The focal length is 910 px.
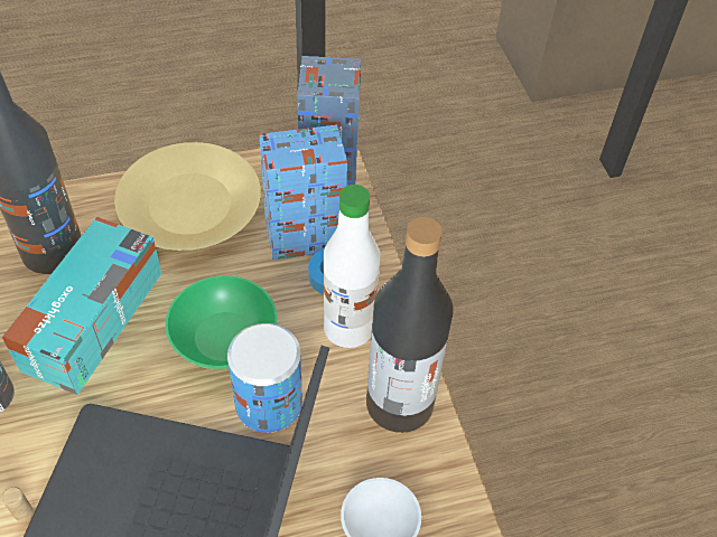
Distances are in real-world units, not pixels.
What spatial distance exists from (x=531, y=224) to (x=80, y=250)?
1568 mm

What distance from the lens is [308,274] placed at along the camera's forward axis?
43.40 inches

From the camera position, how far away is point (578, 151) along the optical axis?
2.56 metres

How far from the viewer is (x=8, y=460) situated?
95.5 cm

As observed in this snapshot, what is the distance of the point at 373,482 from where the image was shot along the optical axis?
927 millimetres

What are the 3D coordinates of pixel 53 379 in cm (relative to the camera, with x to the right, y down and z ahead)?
(-33.5, 12.2, 99.6)

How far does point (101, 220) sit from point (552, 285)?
145.0cm

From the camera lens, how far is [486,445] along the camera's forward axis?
2001 mm

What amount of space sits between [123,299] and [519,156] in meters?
1.71

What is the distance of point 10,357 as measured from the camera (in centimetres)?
103.0

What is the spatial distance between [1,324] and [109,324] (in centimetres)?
14.0

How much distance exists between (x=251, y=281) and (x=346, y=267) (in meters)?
0.17

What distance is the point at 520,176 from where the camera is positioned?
98.32 inches

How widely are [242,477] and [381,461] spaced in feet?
0.48

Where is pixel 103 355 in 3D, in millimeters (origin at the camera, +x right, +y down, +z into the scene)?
(-289, 99, 1031)

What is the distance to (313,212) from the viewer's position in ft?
3.50

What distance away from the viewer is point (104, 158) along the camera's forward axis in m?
2.49

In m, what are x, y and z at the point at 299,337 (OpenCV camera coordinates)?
(-0.069, 0.080, 1.059)
